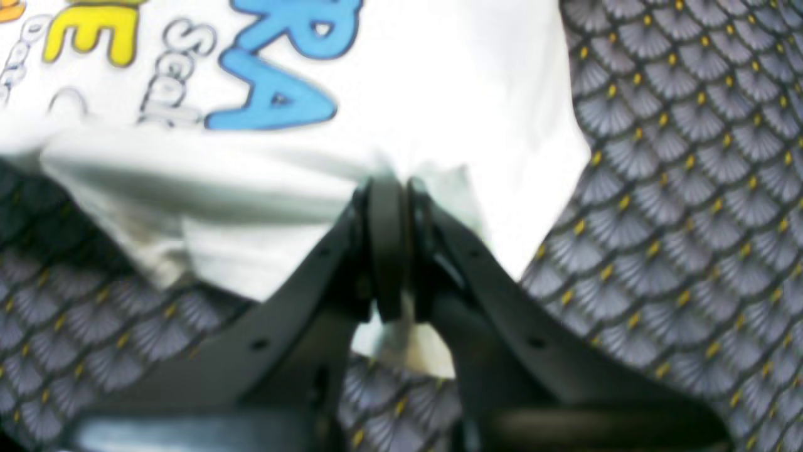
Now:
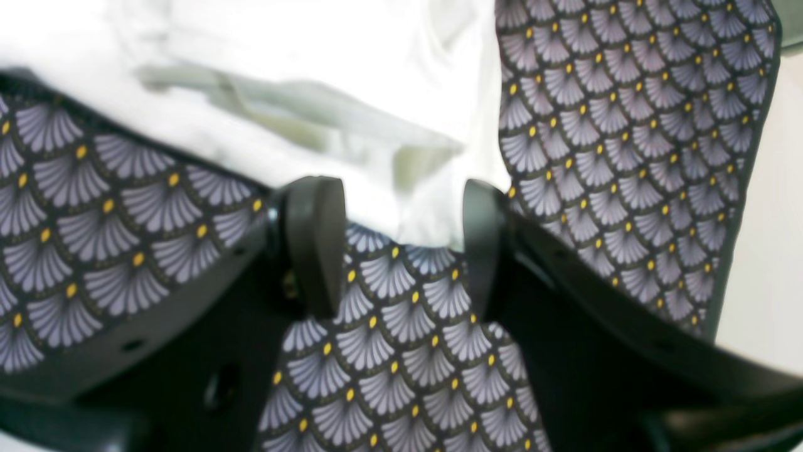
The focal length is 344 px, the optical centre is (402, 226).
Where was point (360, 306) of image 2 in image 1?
hidden
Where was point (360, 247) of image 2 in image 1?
hidden
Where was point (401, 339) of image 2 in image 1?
hidden
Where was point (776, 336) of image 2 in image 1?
out of view
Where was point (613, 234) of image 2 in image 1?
[732, 193]
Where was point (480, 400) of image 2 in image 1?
hidden
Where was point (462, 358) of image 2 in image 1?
hidden
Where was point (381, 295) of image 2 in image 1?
hidden
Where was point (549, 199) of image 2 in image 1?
[641, 163]
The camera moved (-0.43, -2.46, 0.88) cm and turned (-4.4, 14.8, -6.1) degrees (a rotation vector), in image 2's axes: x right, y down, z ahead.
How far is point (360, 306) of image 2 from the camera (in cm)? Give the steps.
Match in image 1: hidden, so can't triangulate
Depth by eye: about 18.5 cm
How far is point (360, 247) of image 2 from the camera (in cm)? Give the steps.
Match in image 1: hidden, so can't triangulate
Depth by eye: about 18.6 cm
